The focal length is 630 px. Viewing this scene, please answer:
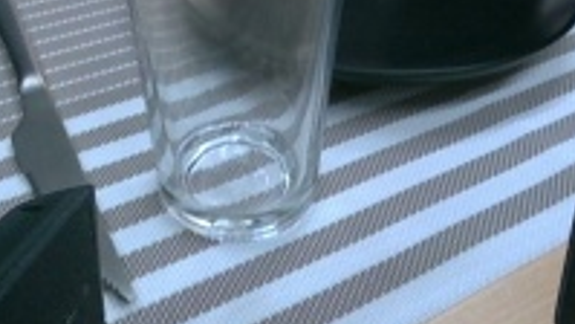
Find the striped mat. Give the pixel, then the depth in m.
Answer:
(530,122), 0.272 m

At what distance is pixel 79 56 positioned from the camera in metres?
0.29

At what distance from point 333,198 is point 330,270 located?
0.03m

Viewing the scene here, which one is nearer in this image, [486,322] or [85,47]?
[486,322]

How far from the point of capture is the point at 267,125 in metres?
0.18

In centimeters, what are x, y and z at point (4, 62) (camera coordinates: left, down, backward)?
(13.0, -4.5, -28.7)

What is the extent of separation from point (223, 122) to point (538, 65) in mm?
191

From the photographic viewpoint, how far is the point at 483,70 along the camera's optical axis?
25.6 cm

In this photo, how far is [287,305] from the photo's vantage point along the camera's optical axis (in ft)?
0.65

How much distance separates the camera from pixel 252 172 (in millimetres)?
193

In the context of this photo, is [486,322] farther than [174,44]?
Yes

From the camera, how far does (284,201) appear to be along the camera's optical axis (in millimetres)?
209

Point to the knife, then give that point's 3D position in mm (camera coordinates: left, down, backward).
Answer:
(30, 128), at (102, -13, -248)

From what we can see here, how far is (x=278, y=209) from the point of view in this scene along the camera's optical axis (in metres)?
0.21

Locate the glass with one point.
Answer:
(232, 41)

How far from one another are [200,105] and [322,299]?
0.239ft

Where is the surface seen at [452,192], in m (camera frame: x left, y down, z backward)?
(-0.062, 0.012, -0.238)

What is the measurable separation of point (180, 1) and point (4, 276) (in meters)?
0.10

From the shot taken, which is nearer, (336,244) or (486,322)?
(486,322)

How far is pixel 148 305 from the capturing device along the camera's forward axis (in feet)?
0.64
